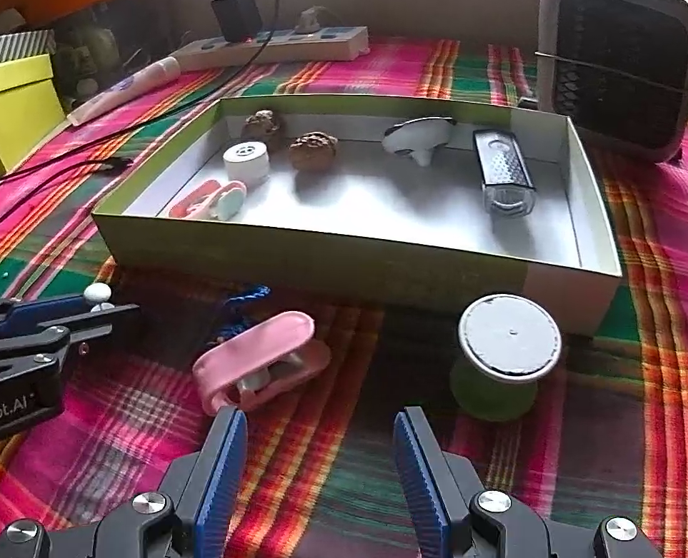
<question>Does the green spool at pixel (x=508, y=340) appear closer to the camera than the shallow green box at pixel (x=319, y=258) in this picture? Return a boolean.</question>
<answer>true</answer>
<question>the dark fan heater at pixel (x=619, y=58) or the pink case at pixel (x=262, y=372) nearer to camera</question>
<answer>the pink case</answer>
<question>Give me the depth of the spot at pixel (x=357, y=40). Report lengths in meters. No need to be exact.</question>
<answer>around 0.45 meters</answer>
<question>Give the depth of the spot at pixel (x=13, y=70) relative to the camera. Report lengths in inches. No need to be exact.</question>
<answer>around 14 inches</answer>
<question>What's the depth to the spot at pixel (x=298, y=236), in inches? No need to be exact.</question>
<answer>around 7 inches</answer>
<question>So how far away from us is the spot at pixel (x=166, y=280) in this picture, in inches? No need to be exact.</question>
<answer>around 8 inches</answer>
